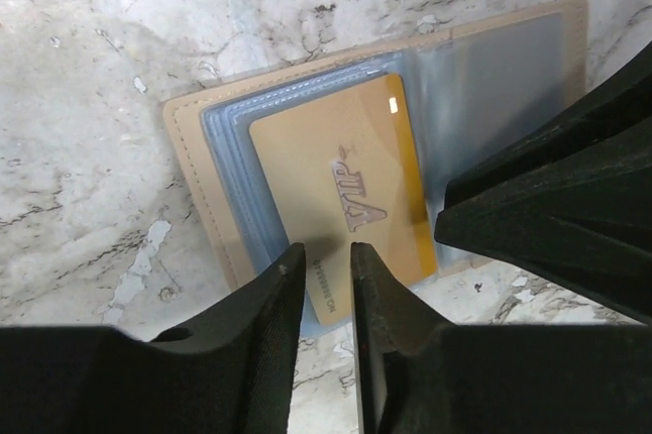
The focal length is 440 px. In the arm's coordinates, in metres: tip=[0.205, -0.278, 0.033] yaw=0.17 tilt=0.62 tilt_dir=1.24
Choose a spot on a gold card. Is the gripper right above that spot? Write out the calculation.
Gold card: pixel (334, 145)
Spot straight below the gripper: (316, 234)
Gap right in the image ≈ 0.008 m
Gap up in the image ≈ 0.033 m
Image right, in the arm's axes = (cos(yaw), sin(yaw)) = (cos(0.17), sin(0.17)) = (0.986, 0.169)
Image up, in the arm's axes = (-sin(yaw), cos(yaw)) = (-0.169, 0.986)
Move = gap right * image right + gap up * image up = 0.008 * (0.986, 0.169) + 0.033 * (-0.169, 0.986) = (0.002, 0.034) m
Goal = tip + move = (0.205, -0.278) + (0.002, 0.034) = (0.207, -0.244) m
Length of the move = sqrt(0.002^2 + 0.034^2) = 0.034 m
Lined up (within 0.02 m)? 0.034 >= 0.02, so no
